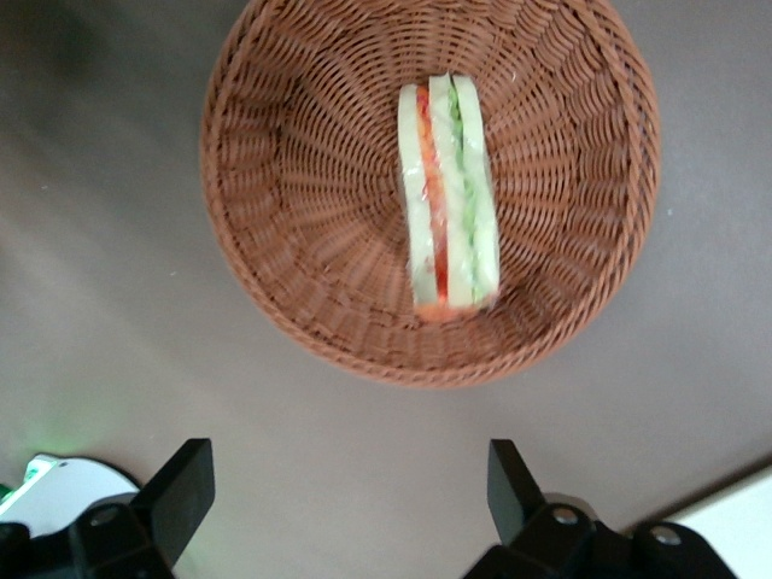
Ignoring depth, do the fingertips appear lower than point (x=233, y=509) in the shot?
no
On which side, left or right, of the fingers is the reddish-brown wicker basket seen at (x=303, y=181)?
left
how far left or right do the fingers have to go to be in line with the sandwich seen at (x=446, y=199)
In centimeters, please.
right by 4.5 centimeters
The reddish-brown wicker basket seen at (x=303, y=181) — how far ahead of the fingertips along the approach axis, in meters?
0.215 meters
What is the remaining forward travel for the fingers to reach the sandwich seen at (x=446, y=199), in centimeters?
11.3 centimeters
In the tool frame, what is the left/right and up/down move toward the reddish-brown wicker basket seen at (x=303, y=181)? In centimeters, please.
left by 5.2 centimeters, up by 10.6 centimeters
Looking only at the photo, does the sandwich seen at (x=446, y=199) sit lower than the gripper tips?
no
